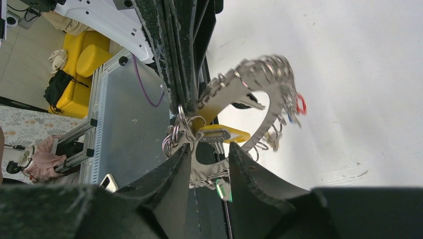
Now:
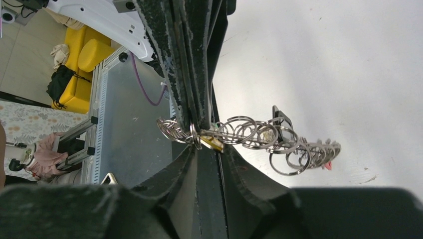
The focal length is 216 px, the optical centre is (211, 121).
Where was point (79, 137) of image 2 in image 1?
[77, 140]
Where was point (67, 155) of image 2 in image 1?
[65, 157]
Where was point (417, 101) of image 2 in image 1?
[404, 99]
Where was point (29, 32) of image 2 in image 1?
[28, 37]
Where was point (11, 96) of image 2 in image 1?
[8, 101]
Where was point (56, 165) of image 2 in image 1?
[54, 167]
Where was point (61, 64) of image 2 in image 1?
[59, 69]
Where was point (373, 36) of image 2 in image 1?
[363, 40]
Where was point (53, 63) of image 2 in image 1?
[51, 68]
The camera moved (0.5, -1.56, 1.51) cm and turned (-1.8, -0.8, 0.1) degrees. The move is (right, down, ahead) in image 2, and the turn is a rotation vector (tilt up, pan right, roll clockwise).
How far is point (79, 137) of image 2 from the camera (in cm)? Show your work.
Match in image 1: (77, 140)
Lens distortion: small
With the camera's turn undone = (77, 140) rotated by (1.8, 0.8, -0.1) degrees = (81, 133)
Shift in y = 133 - 137 = -4 px, too small to triangulate
Depth by eye: about 89.1 cm
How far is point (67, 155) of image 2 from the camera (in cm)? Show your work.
Match in image 1: (65, 157)
Lens distortion: small
With the camera's turn undone = (65, 157) rotated by (1.8, 0.8, -0.1) degrees = (70, 150)
Shift in y = 150 - 155 = -5 px, too small to triangulate
Depth by eye: about 86.4 cm
